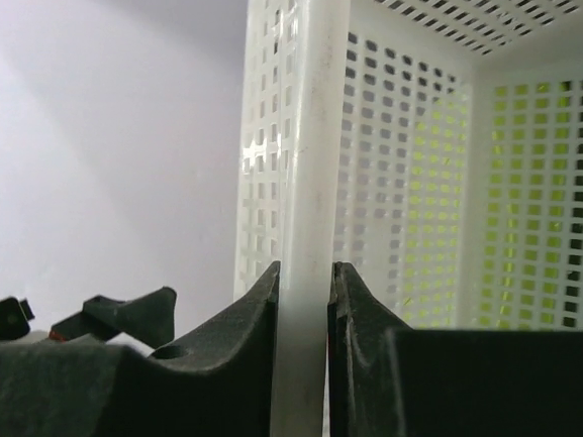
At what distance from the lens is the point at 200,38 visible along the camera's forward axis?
791 millimetres

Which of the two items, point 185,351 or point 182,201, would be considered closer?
point 185,351

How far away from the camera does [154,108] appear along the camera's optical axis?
2.616 feet

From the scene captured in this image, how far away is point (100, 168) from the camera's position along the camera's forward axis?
804 mm

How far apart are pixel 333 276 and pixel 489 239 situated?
0.201 m

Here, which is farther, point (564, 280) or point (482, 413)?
point (564, 280)

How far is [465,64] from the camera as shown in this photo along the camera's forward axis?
26.6cm

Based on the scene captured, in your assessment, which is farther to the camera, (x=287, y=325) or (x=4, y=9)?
(x=4, y=9)

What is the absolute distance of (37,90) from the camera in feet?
2.671

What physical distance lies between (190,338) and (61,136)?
839 millimetres

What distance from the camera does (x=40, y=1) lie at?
2.676 ft

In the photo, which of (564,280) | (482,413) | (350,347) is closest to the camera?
(482,413)

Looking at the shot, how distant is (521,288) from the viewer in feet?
0.902

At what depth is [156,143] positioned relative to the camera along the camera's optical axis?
797 millimetres

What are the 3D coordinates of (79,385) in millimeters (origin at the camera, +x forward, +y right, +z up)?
(33, -15, -12)

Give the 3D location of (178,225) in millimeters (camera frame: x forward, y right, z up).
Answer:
(795, -197, -12)

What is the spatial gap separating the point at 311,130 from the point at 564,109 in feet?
0.732

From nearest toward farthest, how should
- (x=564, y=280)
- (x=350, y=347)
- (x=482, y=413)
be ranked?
(x=482, y=413)
(x=350, y=347)
(x=564, y=280)

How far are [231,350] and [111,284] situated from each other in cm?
79.6

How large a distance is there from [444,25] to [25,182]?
0.798 metres

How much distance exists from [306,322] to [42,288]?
827 mm

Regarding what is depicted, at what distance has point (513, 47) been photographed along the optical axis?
0.260 meters

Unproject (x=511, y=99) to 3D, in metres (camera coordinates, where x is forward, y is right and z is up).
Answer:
(0.276, 0.146, 0.079)
